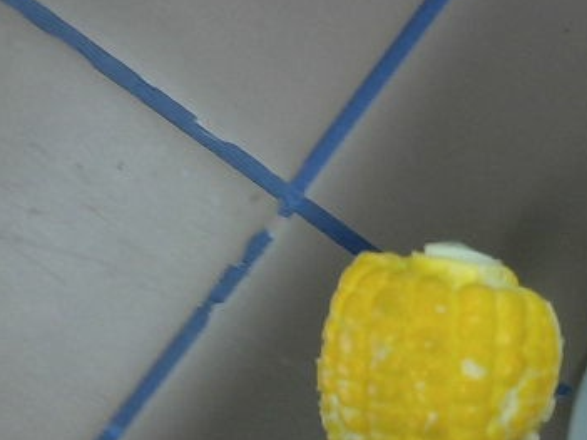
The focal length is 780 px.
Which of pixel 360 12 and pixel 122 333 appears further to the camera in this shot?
pixel 122 333

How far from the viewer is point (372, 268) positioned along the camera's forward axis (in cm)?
15.5

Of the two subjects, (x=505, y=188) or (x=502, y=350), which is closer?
(x=502, y=350)

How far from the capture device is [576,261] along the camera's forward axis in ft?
1.304

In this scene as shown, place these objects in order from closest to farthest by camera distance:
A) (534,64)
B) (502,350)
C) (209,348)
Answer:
1. (502,350)
2. (534,64)
3. (209,348)

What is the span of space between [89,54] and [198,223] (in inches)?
3.93

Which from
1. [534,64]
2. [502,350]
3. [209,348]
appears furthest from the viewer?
[209,348]

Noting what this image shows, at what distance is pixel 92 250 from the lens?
1.354ft

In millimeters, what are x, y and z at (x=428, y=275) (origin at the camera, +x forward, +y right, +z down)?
(148, 26, 11)

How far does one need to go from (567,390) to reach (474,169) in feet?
0.430

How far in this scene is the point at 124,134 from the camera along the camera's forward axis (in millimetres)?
404

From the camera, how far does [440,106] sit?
392 millimetres

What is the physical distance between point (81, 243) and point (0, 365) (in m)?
0.078

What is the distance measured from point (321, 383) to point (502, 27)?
0.285m

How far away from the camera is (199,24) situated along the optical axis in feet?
1.298

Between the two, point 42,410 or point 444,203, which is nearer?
point 444,203

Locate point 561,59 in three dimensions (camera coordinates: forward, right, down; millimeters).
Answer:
(385, 136, -82)

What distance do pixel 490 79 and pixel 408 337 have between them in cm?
27.9

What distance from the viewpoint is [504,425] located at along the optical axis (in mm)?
137

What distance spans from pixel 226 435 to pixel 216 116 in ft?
0.555

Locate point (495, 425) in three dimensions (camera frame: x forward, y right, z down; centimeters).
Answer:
(13.6, 3.6, 3.7)

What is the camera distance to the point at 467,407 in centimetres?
13.4

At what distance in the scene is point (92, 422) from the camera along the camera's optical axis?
42.4 centimetres
